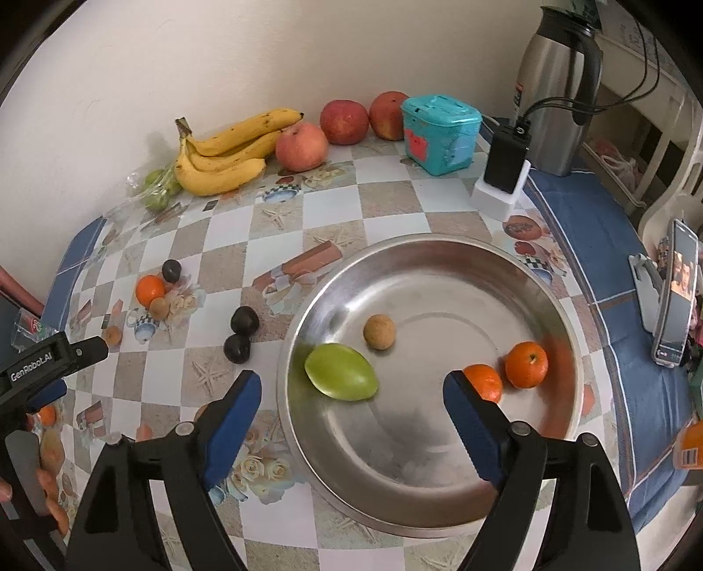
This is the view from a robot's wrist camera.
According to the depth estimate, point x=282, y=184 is 332 millimeters from the camera.
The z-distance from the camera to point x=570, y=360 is 156 millimeters.
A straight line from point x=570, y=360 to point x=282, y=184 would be 379 millimeters long.
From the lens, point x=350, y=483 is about 158 millimeters away.
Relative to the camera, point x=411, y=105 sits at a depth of 249 millimeters.
